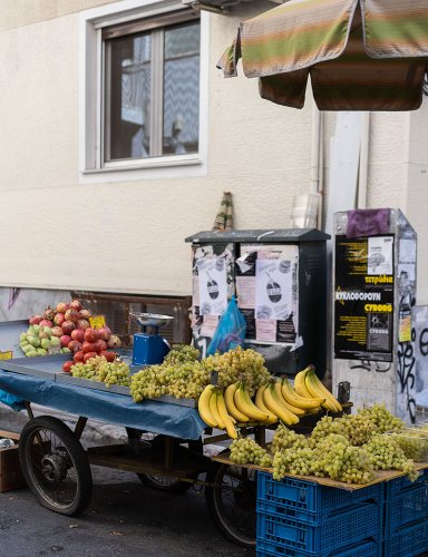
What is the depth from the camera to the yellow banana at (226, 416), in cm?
475.4
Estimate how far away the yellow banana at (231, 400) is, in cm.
490.4
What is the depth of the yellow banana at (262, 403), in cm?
504.7
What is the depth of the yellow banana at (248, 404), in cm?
493.0
